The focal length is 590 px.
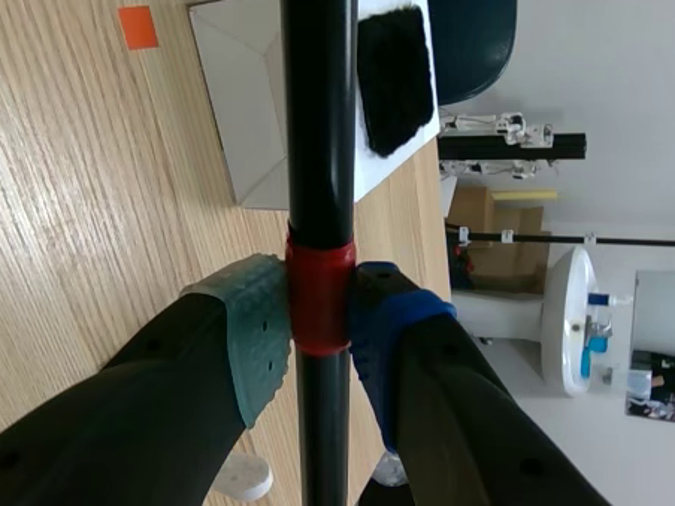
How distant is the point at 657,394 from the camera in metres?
2.450

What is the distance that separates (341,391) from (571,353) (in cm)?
239.2

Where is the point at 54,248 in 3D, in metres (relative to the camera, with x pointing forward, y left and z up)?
(0.254, 0.120, 0.002)

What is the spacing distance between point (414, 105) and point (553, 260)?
2.286 meters

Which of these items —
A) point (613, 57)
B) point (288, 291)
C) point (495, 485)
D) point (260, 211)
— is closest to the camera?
point (495, 485)

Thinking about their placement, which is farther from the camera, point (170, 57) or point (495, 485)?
point (170, 57)

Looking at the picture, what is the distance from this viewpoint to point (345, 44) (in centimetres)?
9.8

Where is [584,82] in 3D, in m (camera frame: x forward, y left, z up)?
(1.836, -0.795, 0.548)

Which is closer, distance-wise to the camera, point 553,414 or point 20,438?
point 20,438

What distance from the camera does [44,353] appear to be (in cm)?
25.3

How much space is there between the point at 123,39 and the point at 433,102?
0.207 meters

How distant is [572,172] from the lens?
228.9 cm

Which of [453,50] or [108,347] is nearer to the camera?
[108,347]

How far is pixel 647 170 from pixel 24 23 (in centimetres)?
229.8

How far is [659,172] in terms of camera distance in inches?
83.24

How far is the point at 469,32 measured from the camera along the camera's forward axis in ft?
2.119

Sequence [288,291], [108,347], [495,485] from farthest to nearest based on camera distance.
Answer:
1. [108,347]
2. [288,291]
3. [495,485]

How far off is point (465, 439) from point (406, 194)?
54.0 cm

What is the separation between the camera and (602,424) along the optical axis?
244.2 cm

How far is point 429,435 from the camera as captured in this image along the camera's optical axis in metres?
0.083

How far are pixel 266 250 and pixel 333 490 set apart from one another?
10.06 inches

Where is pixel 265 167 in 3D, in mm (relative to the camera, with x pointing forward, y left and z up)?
(336, 41, 48)

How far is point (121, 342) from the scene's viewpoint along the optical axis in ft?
0.949
